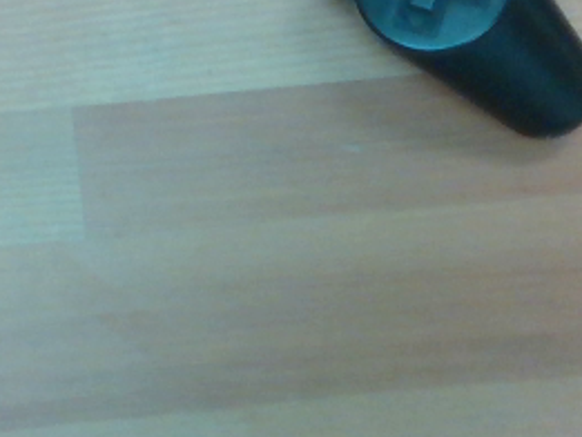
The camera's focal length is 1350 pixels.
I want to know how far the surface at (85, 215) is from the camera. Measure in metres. Approximately 0.373 m.
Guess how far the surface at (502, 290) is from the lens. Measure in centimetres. Depth: 38.1 cm.
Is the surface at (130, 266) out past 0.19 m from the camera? Yes.
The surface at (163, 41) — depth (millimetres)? It's roughly 375 mm from the lens.
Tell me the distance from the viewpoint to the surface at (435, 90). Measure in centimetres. The camera is 37.9 cm from the surface at (435, 90).
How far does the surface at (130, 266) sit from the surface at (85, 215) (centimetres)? ~1.9 cm
